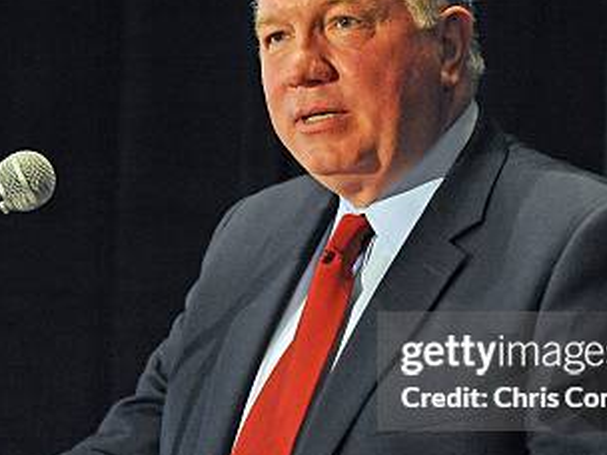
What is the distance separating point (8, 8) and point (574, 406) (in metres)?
3.50

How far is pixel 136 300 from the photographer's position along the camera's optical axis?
7.40 meters

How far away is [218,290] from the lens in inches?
216

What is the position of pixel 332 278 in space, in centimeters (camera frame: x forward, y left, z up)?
(497, -4, -7)

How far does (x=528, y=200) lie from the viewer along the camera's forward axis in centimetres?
482

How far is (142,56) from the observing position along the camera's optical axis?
7.49 metres

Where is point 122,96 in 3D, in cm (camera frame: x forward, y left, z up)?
(751, 36, 26)

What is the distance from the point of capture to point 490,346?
14.8 ft

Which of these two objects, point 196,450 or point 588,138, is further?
point 588,138

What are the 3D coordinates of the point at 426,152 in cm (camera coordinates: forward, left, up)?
(516, -17, 10)

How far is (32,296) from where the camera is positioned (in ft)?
24.7

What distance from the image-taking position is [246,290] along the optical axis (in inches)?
212

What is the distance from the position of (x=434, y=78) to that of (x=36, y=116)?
253 cm

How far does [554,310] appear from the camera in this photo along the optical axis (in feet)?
14.8

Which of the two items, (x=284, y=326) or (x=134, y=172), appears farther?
(x=134, y=172)

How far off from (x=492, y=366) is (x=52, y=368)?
3.10 metres

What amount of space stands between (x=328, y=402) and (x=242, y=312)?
0.70 metres

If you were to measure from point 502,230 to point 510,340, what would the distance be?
0.98 feet

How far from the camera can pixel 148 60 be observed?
7475mm

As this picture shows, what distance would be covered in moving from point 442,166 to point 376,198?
4.0 inches

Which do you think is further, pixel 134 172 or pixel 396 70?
pixel 134 172
